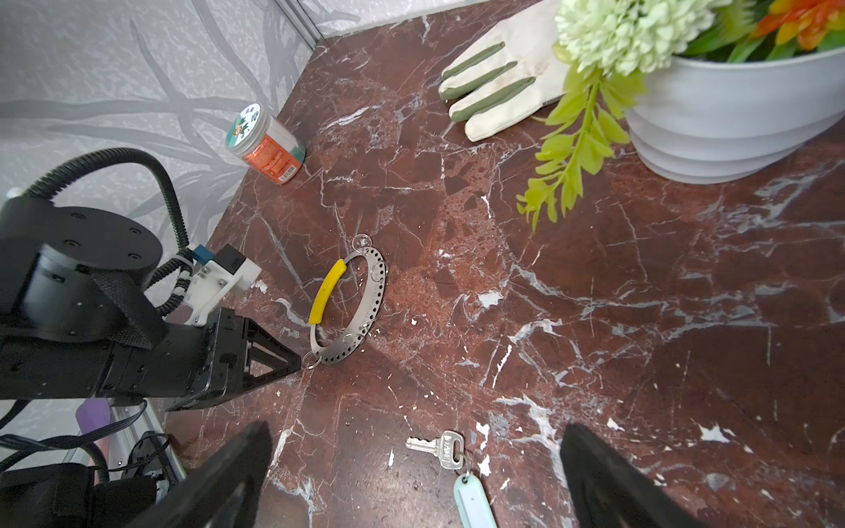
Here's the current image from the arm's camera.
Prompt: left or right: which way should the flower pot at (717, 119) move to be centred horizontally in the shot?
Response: left

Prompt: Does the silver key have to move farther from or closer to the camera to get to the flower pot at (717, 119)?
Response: closer

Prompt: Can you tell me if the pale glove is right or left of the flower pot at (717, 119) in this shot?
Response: left

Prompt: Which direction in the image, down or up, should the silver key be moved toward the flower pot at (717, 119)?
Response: up

